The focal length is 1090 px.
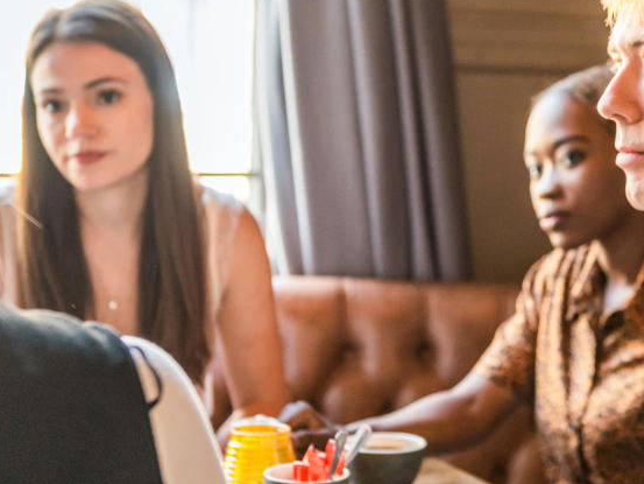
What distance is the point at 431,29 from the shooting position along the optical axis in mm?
2675

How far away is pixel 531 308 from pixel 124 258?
0.77 metres

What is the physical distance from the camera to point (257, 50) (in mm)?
2730

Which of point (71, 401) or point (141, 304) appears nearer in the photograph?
point (71, 401)

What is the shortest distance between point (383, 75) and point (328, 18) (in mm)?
190

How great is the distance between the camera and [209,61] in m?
2.72

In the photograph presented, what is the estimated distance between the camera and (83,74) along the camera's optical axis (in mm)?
1880

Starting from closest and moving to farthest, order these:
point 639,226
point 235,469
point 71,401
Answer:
point 71,401
point 235,469
point 639,226

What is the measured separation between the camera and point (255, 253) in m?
2.09

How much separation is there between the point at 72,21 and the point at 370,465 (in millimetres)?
961

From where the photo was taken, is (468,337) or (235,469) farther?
(468,337)

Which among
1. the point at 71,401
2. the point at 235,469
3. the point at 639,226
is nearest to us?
the point at 71,401

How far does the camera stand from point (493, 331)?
2.41 m

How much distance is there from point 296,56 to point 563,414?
3.68ft

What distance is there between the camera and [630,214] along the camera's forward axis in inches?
74.8

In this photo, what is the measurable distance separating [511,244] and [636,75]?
1898mm

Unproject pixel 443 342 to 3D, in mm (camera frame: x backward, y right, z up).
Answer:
(-2422, 268, -221)

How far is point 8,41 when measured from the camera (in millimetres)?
2532

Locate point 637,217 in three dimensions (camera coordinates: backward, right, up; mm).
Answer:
(-1900, 551, 43)

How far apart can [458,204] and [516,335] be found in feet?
2.34

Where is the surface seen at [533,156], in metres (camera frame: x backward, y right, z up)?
(-1.99, 0.39, 0.16)

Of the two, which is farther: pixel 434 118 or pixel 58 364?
pixel 434 118

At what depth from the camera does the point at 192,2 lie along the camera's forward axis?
2.67m
